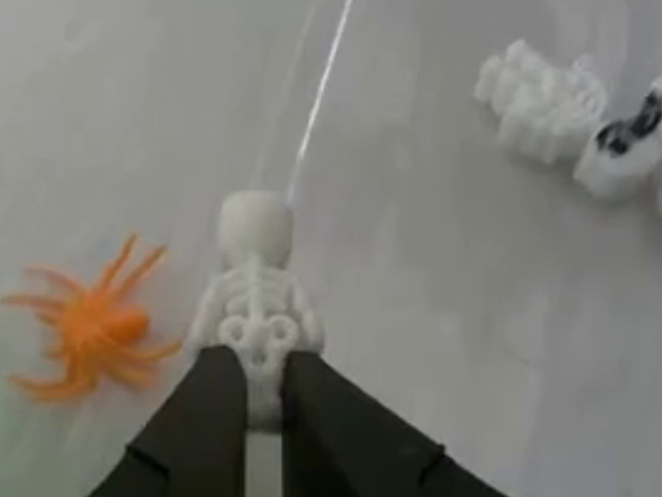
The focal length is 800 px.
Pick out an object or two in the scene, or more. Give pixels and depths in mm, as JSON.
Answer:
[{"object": "orange spider", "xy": [92, 320], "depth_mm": 138}]

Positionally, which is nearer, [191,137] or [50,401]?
[50,401]

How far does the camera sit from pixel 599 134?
5.85 inches

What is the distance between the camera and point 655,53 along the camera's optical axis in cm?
17.1

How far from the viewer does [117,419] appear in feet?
0.435

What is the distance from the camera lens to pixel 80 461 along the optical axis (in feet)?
0.424

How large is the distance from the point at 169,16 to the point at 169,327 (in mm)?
74

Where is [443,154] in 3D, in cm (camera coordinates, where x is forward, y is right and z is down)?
(15.9, 2.0, -1.8)

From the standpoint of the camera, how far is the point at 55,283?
0.472 feet

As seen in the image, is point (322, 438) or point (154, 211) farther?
point (154, 211)

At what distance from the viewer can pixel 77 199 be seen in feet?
0.500

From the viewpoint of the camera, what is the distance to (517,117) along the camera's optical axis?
0.501 ft

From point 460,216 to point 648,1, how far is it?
0.216 ft

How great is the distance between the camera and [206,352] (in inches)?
4.09

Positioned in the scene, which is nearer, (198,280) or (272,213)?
(272,213)

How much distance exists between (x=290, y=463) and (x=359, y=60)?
0.101 metres

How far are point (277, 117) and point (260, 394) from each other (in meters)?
0.081

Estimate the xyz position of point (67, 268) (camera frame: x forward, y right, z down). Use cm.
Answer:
(14.5, -5.0, 0.4)
